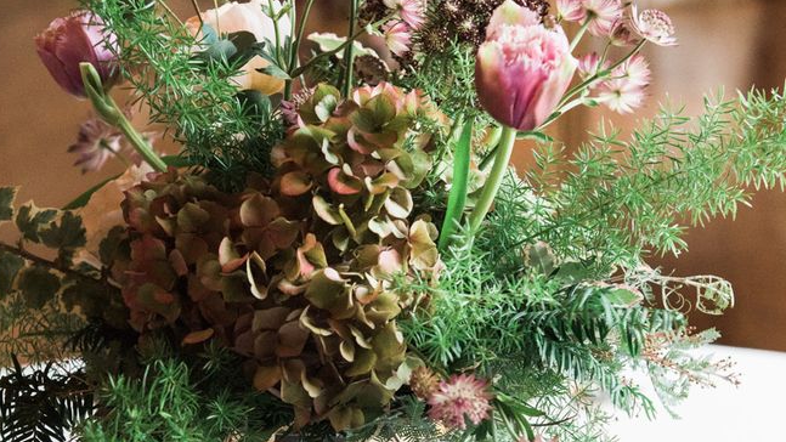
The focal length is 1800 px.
The camera is separated from the pink tulip seen at x=522, y=68 by 97 cm.
The spot at x=640, y=231 is at a depth of 110 cm.
Measured from the camera, the spot at x=192, y=339 is 104 cm away.
The purple flower bud seen at x=77, y=50 has a depth from the camera of 112 cm.
In this image, the depth of the spot at x=536, y=272 is roughly 106 cm.
The image puts the spot at x=130, y=62 at a depth of 111 cm.
